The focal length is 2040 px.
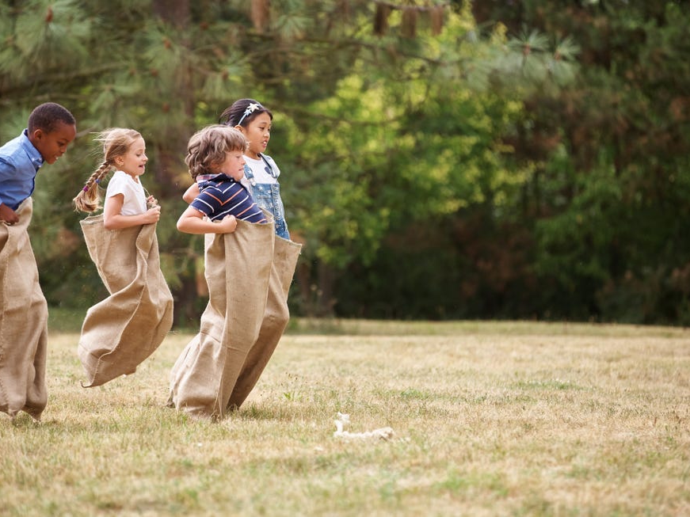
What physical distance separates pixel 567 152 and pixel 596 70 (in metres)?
7.81

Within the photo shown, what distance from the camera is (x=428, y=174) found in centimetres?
4575

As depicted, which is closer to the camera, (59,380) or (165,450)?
(165,450)

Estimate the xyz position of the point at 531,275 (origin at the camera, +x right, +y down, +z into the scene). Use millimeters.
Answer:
(4537, 405, 49652)

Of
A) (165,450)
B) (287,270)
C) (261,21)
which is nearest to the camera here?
(165,450)

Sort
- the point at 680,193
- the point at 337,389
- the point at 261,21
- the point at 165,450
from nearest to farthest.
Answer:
the point at 165,450 < the point at 337,389 < the point at 261,21 < the point at 680,193

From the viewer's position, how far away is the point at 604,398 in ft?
46.1

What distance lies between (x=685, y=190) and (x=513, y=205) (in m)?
9.67

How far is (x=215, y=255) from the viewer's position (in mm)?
11352

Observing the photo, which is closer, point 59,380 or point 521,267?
point 59,380

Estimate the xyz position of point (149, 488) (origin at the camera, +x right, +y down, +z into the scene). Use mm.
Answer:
(-791, 929, 8243)

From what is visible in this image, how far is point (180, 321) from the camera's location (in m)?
31.0

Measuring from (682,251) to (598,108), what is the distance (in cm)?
844

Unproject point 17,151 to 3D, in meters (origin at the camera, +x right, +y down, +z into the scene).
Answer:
(-1.74, -0.57, 10.83)

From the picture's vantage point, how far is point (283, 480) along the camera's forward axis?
854 centimetres

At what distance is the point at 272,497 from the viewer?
26.3 ft

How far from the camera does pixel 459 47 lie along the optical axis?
2822cm

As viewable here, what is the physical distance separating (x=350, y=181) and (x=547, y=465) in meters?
36.8

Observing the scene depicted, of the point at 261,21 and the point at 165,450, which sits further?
the point at 261,21

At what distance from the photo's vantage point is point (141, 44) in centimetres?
2688

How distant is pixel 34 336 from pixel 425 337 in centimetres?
1591

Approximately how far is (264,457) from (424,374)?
25.4ft

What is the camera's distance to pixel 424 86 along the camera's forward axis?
44092 mm
